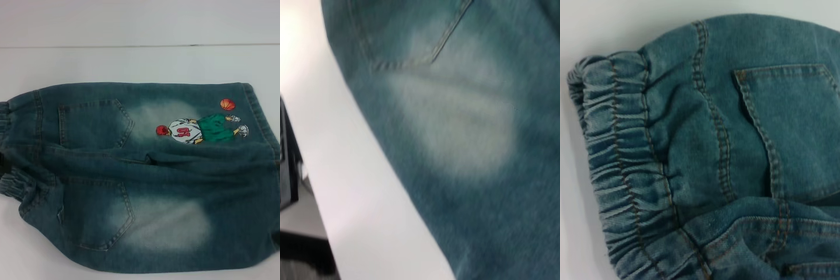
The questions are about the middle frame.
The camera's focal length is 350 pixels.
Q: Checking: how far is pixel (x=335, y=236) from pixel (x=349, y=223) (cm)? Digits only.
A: 1.7
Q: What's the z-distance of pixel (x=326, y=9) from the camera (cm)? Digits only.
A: 40.1
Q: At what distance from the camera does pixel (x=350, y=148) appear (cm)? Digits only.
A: 33.1
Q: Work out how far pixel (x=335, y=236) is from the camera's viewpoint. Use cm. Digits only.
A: 30.0
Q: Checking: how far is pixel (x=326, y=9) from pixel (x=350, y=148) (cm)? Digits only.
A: 17.4
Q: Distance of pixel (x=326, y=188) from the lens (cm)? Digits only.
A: 32.7
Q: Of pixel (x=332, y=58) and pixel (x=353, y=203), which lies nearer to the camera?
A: pixel (x=353, y=203)
